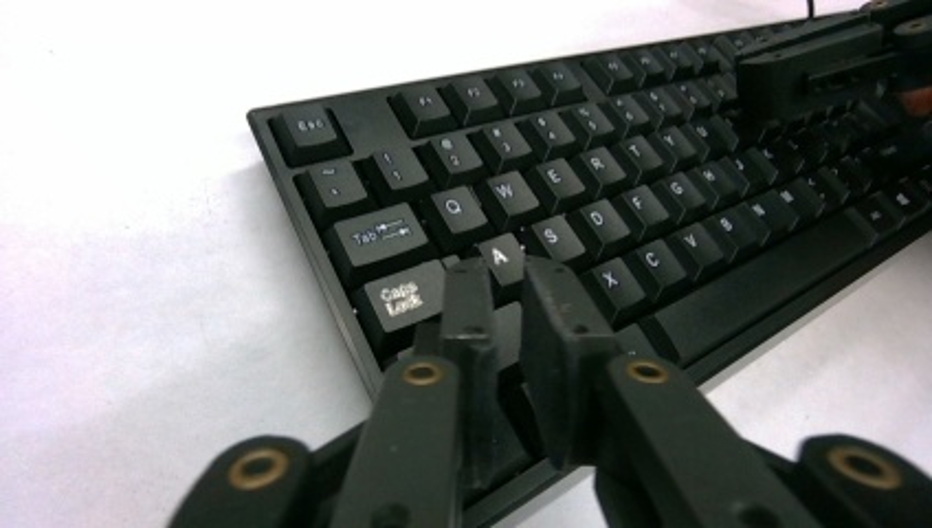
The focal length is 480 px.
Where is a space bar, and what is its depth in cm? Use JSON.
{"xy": [691, 326], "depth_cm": 13.9}
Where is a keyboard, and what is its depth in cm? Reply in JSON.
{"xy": [590, 159], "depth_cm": 16.1}
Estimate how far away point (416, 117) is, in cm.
14.9
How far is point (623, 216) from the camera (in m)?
0.158
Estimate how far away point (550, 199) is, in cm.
15.0
